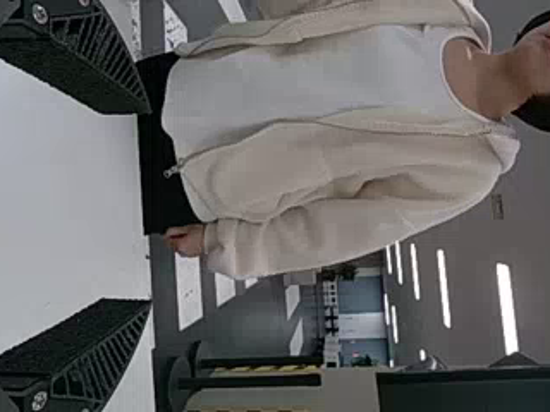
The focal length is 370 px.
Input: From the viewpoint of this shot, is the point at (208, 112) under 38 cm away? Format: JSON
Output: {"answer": false}
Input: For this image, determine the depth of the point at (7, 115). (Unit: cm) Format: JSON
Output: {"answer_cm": 39.0}
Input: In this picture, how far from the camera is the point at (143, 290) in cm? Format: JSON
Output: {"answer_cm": 61.6}
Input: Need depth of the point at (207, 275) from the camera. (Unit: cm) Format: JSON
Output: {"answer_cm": 296.5}
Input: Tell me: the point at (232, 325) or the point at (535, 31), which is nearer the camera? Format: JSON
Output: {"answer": "point at (535, 31)"}
